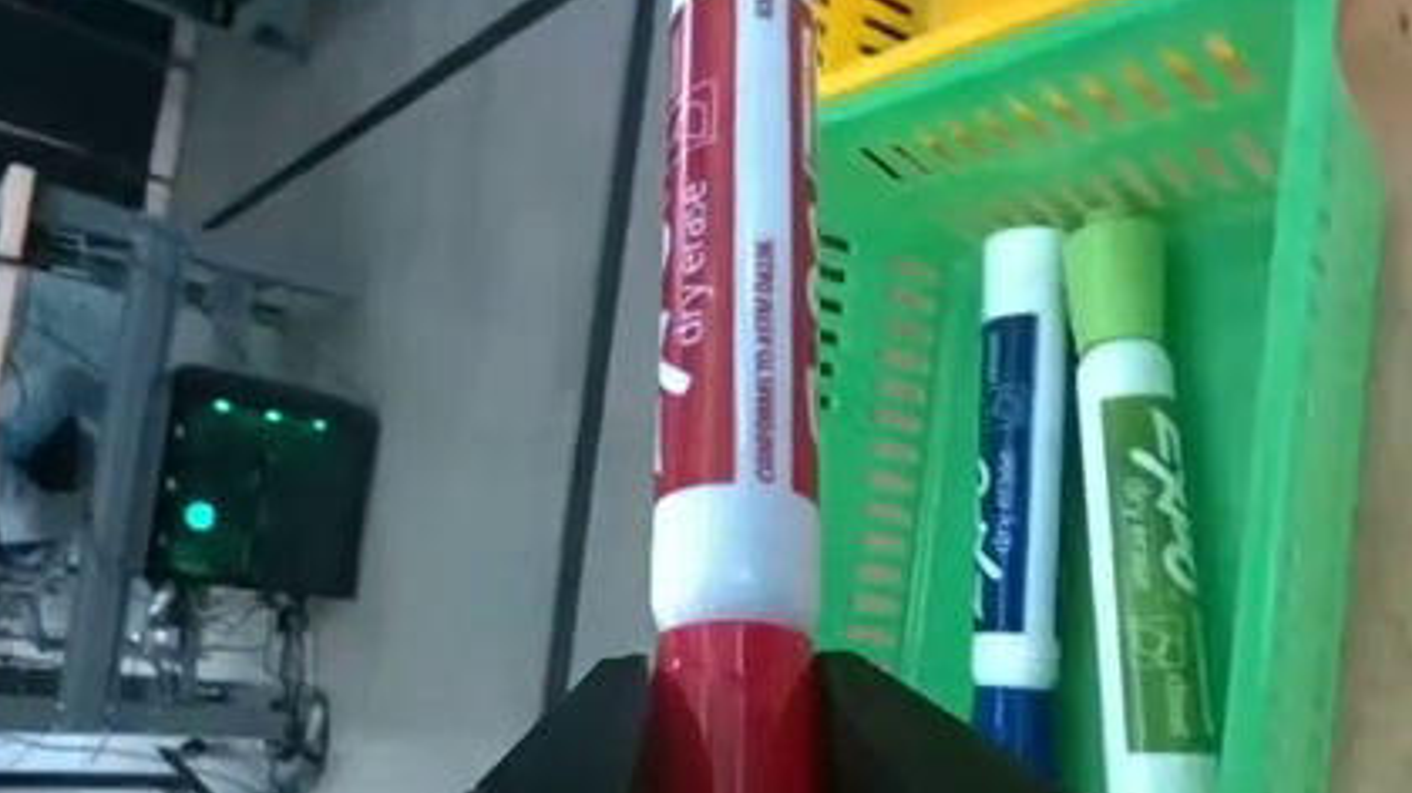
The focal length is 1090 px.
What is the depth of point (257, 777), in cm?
276.2
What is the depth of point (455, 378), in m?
2.38
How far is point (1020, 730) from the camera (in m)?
0.20
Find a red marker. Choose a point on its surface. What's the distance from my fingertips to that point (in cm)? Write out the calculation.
Where the fingertips would meet: pixel (740, 711), depth ≈ 11.0 cm
Red marker: pixel (731, 411), depth ≈ 10.5 cm
Ahead = object depth − fingertip depth = 10.5 − 11.0 = -0.5 cm
Right of the fingertips ≈ -0.1 cm
Down from the fingertips ≈ -3.0 cm
Straight-line distance = √(ahead² + right² + down²) = √((-0.5)² + (-0.1)² + (-3.0)²) = 3.0 cm
